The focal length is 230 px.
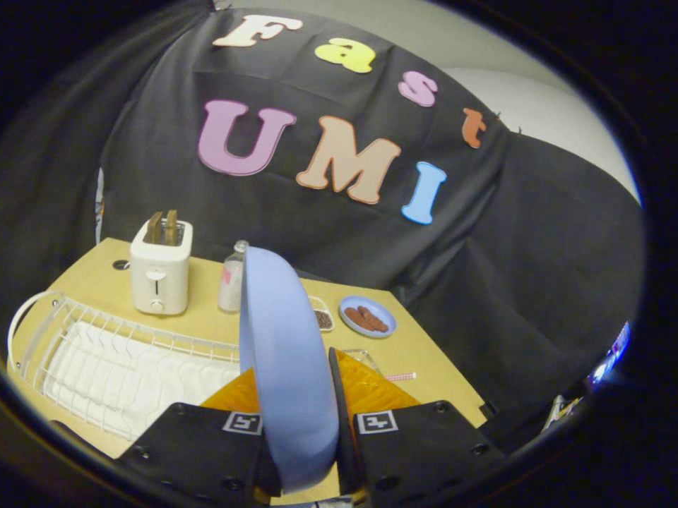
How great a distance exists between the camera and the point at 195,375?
0.936ft

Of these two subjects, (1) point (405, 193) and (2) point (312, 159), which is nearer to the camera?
(2) point (312, 159)

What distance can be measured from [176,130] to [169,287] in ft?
2.036

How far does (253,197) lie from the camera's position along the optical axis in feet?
2.497

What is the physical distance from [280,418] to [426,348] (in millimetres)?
724

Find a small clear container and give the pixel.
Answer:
(322, 315)

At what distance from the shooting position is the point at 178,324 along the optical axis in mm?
384

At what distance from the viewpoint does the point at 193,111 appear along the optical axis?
0.506 m

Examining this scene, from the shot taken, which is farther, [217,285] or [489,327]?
[489,327]

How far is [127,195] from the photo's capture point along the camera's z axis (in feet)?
1.837

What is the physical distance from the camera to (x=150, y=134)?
1.574ft

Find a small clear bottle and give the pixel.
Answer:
[231,279]

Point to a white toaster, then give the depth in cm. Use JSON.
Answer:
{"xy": [162, 272], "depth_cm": 33.6}

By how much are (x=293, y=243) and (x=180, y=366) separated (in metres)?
0.684

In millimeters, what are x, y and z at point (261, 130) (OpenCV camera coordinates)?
(-243, -484, 641)

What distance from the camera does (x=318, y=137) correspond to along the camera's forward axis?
2.346 ft

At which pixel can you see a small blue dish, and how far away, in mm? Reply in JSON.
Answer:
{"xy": [369, 315], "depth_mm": 718}

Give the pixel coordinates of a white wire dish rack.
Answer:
[102, 360]

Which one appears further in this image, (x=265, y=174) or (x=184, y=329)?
(x=265, y=174)

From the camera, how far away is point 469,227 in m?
1.094

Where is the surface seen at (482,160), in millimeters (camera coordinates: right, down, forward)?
(771, -566, 950)

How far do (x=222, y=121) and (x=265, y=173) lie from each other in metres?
0.275

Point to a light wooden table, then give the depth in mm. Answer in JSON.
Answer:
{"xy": [421, 366], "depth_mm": 554}
